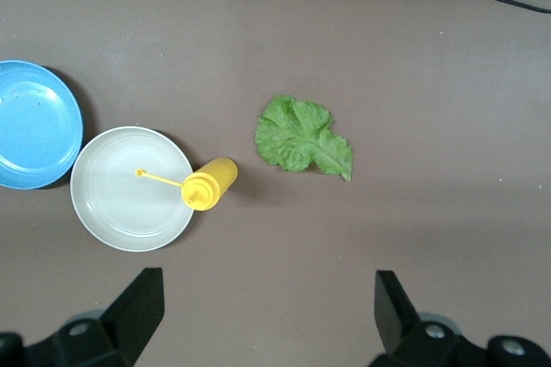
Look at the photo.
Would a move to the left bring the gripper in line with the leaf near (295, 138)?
No.
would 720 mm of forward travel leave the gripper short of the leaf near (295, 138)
No.
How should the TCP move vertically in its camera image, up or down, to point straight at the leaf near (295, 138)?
up
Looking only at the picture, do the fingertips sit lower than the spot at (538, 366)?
No.
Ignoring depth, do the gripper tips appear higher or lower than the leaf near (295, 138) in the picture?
Lower.
